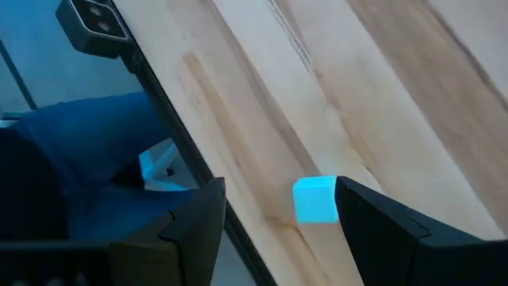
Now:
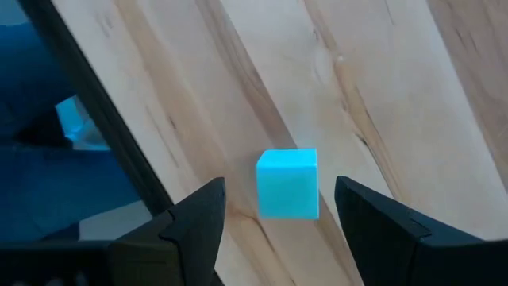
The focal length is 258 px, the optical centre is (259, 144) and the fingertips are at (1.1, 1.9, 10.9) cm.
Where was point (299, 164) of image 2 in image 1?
[323, 185]
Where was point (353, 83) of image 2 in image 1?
[356, 130]
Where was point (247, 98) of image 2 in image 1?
[286, 144]
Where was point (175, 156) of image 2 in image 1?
[240, 186]
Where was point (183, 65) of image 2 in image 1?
[244, 126]
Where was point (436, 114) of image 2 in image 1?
[417, 147]
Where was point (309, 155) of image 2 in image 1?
[330, 179]
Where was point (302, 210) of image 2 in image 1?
[325, 216]
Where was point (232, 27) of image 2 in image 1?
[274, 100]
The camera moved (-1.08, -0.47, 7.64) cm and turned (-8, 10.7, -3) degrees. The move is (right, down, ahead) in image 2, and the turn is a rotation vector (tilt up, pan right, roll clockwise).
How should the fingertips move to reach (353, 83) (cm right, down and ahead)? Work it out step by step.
Match in image 1: (356, 130)
Lens distortion: small
Corrected for the turn = (356, 130) rotated by (8, -10.7, 3) degrees = (307, 99)
Disparity in x = 307 - 353 = -46 px
Pixels from centre = 307 - 259 = 48 px
Depth = (focal length * move right - pixels from centre * move ahead) / disparity = (258 * (-1.08) - 48 * 7.64) / (-46) = (-278.64 - 366.72) / (-46) = -645.36 / (-46) = 14.0 cm
Right of the camera = (x - centre x) * depth / focal length = (353 - 259) * 14.0 / 258 = 5.1 cm
Down from the camera = (y - centre y) * depth / focal length = (83 - 144) * 14.0 / 258 = -3.3 cm
From the fingertips = (right, down, depth) - fingertips = (5.1, -3.3, 14.0) - (1.1, 1.9, 10.9) = (4.0, -5.2, 3.1) cm
Would the fingertips close on that exact spot? no
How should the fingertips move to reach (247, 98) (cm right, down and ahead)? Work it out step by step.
Match in image 1: (286, 144)
Lens distortion: small
Corrected for the turn = (286, 144) rotated by (8, -10.7, 3) degrees = (239, 108)
Disparity in y = 108 - 98 = 10 px
Pixels from centre = 108 - 144 = -36 px
Depth = (focal length * move down - pixels from centre * move ahead) / disparity = (258 * (-0.47) - (-36) * 7.64) / 10 = (-121.26 - (-275.04)) / 10 = 153.78 / 10 = 15.4 cm
Right of the camera = (x - centre x) * depth / focal length = (247 - 259) * 15.4 / 258 = -0.7 cm
Down from the camera = (y - centre y) * depth / focal length = (98 - 144) * 15.4 / 258 = -2.7 cm
From the fingertips = (right, down, depth) - fingertips = (-0.7, -2.7, 15.4) - (1.1, 1.9, 10.9) = (-1.8, -4.6, 4.5) cm
Would the fingertips close on that exact spot? no
